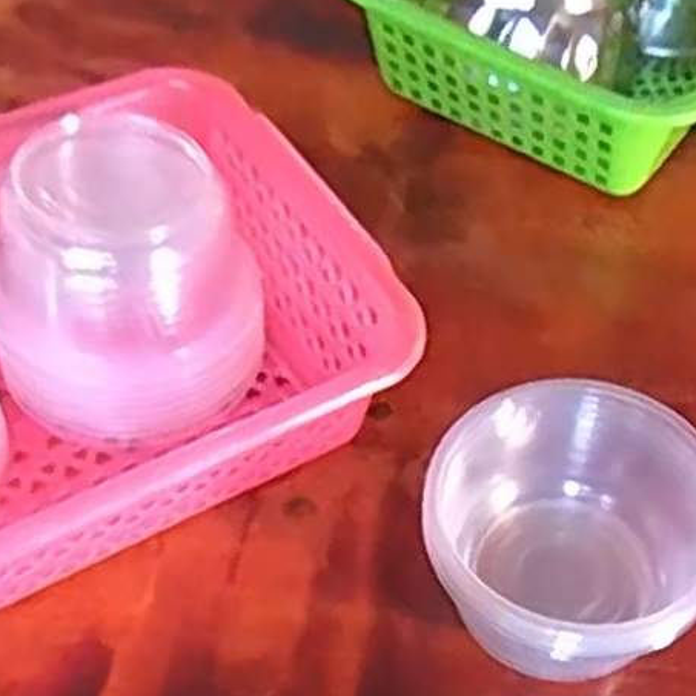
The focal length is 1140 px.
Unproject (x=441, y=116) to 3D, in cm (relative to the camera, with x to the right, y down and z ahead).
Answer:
(5.5, -13.1, 67.7)

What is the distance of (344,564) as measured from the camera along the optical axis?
48.6 cm

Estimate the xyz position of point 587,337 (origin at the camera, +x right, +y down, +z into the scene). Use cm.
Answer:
(12.1, -0.5, 57.1)

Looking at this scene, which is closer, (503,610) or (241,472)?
(503,610)

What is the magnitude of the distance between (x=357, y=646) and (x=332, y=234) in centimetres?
18.2

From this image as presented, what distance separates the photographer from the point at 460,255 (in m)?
0.611

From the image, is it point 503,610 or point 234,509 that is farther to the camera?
point 234,509

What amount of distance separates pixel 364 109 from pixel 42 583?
0.354 meters

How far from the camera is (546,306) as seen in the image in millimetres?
585

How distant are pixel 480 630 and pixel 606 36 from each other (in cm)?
34.4

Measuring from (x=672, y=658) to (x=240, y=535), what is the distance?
0.191m

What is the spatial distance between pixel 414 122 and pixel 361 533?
0.939 ft

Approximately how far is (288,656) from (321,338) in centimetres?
14.9

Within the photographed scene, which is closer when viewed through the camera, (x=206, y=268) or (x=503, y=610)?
(x=503, y=610)

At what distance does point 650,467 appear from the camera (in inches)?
16.25

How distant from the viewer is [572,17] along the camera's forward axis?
0.615m

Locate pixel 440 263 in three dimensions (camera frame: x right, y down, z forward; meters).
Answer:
(0.049, -0.043, 0.604)

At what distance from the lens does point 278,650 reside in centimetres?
46.2

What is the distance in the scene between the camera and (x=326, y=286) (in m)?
0.518

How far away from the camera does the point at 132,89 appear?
57.2 centimetres

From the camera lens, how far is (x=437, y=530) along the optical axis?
16.88 inches
